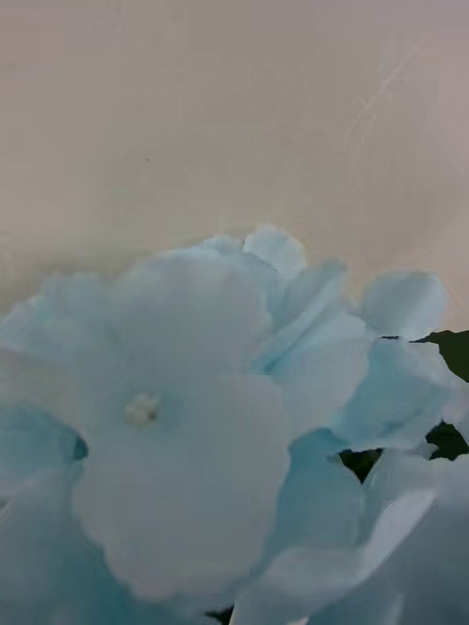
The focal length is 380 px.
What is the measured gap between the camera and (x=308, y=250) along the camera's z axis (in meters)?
0.140

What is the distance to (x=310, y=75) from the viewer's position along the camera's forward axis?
0.118 metres

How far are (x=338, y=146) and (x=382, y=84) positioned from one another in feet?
0.082

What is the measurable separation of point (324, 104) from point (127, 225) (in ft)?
0.243

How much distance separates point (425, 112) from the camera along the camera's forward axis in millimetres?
137

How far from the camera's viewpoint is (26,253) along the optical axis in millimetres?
108

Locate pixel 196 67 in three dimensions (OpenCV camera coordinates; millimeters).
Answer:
(-10, -69, 106)

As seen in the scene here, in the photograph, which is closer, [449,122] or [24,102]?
[24,102]

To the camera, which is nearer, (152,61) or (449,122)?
(152,61)

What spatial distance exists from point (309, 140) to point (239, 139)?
0.025 m

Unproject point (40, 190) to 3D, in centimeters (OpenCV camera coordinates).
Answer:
(-5.2, -3.3, 10.3)

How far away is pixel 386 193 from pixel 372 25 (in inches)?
2.11

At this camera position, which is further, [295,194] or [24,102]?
[295,194]

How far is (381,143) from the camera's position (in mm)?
135

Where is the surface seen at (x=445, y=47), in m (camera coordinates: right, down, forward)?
(0.073, -0.092, 0.131)

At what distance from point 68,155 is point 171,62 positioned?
3.8cm

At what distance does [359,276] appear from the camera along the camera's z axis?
15.3cm

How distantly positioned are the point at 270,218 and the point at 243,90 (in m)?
0.039

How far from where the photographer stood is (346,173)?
0.441ft

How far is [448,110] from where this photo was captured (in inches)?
5.52

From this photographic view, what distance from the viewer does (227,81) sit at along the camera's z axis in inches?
4.34
